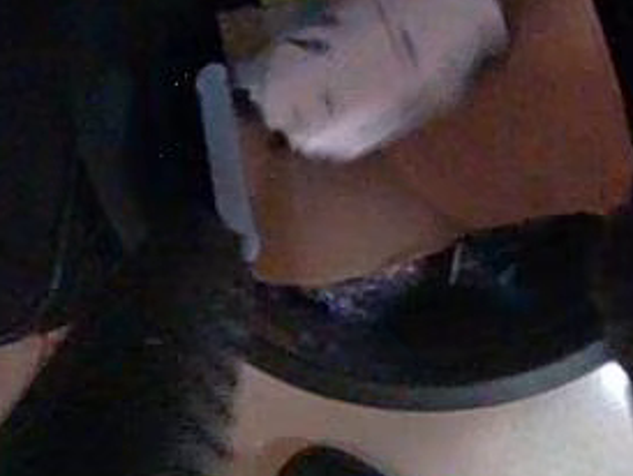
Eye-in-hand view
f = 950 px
The depth of the surface at (289, 467) is five hundred ninety-two millimetres.
The camera's distance to the surface at (465, 146) comes out to four hundred thirty-seven millimetres.
The camera's distance to the surface at (352, 98) comes out to four hundred twenty-two millimetres.
